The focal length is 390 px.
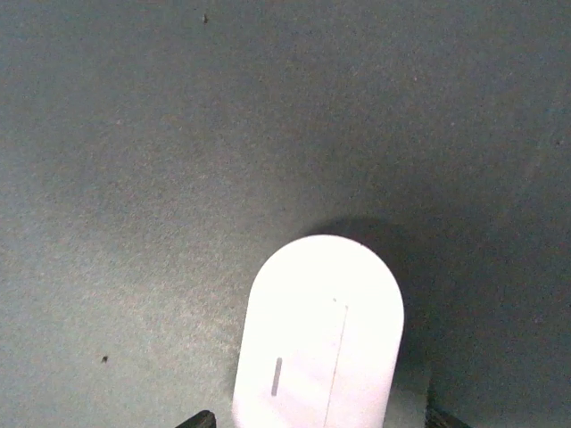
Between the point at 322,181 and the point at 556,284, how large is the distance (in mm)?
69

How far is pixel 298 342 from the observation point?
9.5 centimetres

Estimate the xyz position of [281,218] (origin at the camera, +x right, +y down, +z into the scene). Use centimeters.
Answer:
(-0.1, 0.1, 11.4)

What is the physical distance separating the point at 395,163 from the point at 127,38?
0.091m

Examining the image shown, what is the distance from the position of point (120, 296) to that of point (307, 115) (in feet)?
0.273

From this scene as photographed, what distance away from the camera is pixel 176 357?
4.93 inches

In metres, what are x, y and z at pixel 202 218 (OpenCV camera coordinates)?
(-0.025, 0.001, 0.120)

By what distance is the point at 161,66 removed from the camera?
0.121 metres

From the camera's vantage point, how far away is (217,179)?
11.8 cm

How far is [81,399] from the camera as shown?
0.135m

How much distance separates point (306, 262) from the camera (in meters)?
0.099

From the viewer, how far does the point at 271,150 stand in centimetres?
11.4

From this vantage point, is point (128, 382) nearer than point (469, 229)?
No

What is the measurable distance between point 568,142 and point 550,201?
0.052 feet

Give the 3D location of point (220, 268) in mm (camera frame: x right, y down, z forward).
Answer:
(-20, 17, 120)

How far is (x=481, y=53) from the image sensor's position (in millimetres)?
99

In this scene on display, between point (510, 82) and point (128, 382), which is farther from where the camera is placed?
point (128, 382)

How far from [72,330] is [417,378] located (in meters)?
0.113

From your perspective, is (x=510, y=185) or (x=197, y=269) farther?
(x=197, y=269)

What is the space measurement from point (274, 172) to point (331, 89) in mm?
29

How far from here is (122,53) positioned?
0.405ft
